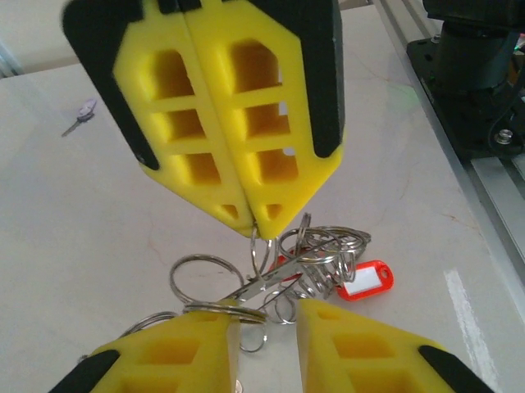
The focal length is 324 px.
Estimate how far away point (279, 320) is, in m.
0.220
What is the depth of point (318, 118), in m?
0.066
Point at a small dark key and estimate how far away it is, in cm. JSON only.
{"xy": [80, 117], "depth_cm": 46.4}
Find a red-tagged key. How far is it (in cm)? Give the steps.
Position in the image: (367, 281)
Edge pixels: (342, 286), (392, 272)
Span in the image = √((392 − 342)² + (286 − 272)²) = 52 px
True span ≈ 3.6 cm
Depth = focal length × true span ÷ span in the image = 324 × 3.6 ÷ 52 = 22.4 cm
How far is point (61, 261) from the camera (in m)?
0.296
